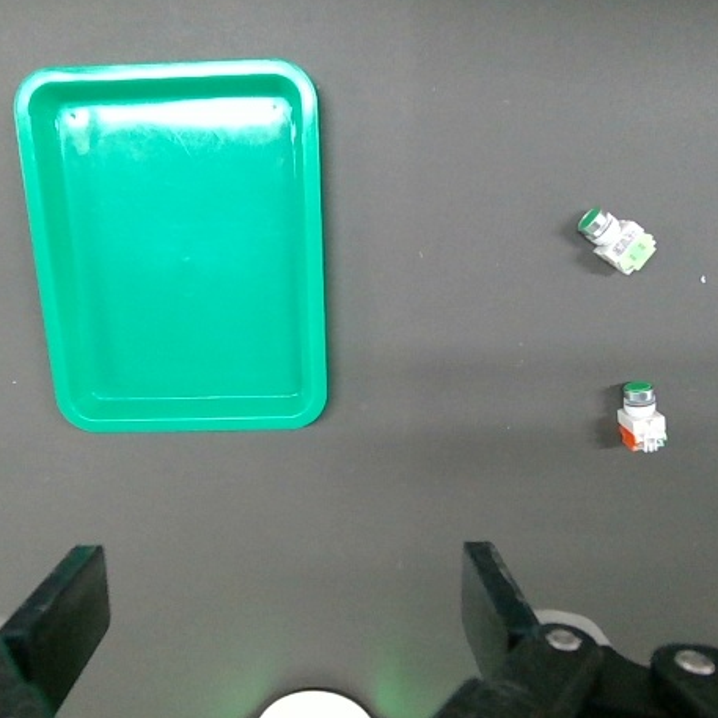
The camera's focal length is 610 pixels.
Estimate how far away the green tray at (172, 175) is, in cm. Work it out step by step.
Real size ≈ 33.0 cm
Edges: (164, 65), (178, 429)
Size in pixels = sqrt((178 - 164)^2 + (429 - 65)^2) = 364 px
Distance = focal length * real size / size in pixels = 610 * 33.0 / 364 = 55.3 cm
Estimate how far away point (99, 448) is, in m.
0.633
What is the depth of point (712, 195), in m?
0.552
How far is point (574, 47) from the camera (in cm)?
52.4
